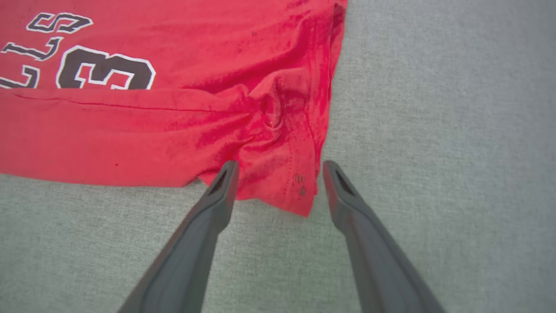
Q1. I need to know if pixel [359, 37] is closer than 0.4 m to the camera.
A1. Yes.

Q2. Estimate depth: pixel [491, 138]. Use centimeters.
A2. 15.8 cm.

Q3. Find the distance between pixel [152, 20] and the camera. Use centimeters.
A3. 18.5 cm.

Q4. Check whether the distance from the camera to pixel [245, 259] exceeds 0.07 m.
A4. Yes.

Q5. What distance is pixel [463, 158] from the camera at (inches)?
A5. 6.0 in.

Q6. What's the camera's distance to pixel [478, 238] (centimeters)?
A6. 14.0 cm.

